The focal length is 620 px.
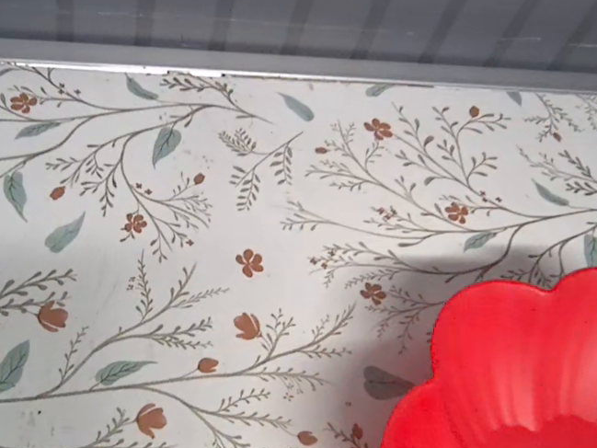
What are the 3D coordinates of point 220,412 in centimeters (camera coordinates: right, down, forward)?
(-4.0, 9.0, 30.4)

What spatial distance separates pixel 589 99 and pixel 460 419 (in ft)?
1.000

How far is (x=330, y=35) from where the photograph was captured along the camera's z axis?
50.6 cm

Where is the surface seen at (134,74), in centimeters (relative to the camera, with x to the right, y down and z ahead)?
(-11.4, -9.4, 42.6)

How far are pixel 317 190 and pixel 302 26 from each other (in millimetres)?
144

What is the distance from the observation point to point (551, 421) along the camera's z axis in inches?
13.96

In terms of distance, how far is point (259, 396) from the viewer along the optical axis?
31.5 cm

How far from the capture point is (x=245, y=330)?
0.335 metres

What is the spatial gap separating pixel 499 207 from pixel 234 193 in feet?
0.580

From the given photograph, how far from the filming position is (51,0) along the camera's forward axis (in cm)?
42.7

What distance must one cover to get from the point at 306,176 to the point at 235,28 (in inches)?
5.37

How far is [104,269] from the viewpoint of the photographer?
0.330m

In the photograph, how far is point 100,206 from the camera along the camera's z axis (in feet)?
1.158

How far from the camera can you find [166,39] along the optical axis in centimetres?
47.3

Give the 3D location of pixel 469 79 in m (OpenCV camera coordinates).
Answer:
(0.122, -0.097, 0.524)

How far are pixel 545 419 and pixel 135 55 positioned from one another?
339mm

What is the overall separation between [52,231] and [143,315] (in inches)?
2.80

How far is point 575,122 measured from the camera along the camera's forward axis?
51.3 cm
